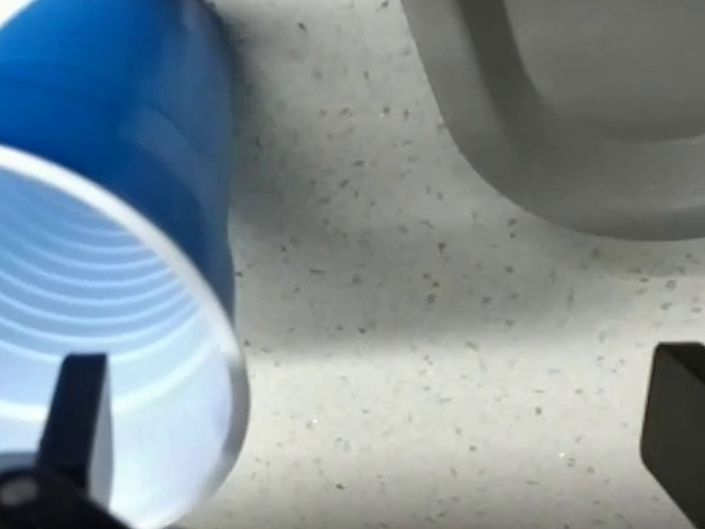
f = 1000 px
* **the countertop at column 469, row 340 vs the spot at pixel column 63, row 280 depth delta (cm):** 9.9
* **true distance the countertop at column 469, row 340 to the spot at pixel column 340, row 199 (cm):** 6.1
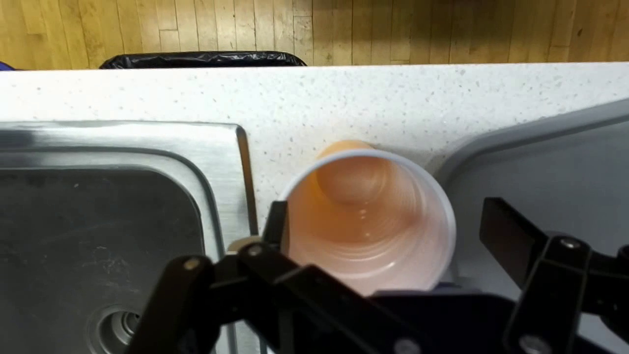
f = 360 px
* **true distance the spot at pixel column 305, row 48 to the orange cup at column 364, row 256 (cm):** 95.6
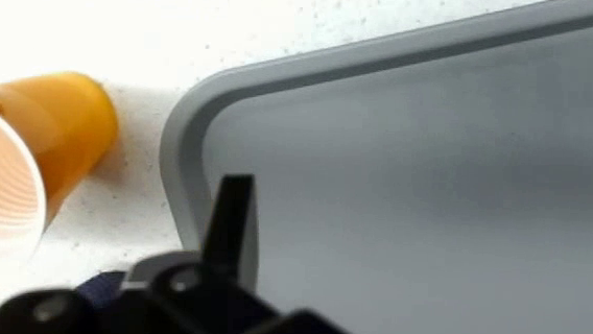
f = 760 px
* **true distance the grey tray at column 457, row 115 to the spot at pixel column 76, row 307 (cm):** 31.8
